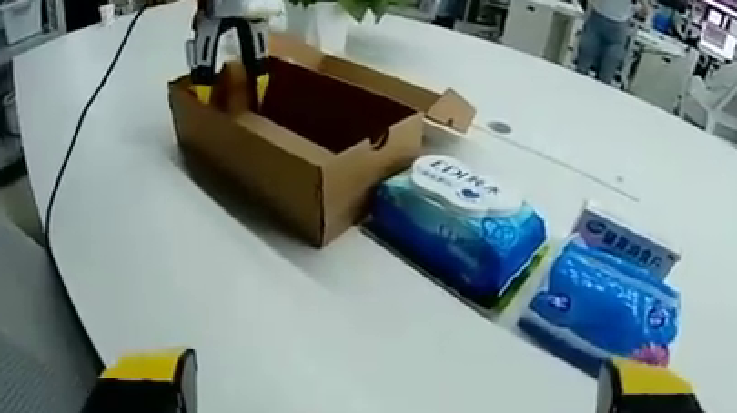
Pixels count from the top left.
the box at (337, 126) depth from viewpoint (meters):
0.477
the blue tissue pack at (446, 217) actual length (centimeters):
14.5
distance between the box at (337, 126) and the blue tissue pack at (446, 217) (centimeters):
22.0
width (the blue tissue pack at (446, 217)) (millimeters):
103
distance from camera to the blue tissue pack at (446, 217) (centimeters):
31.8
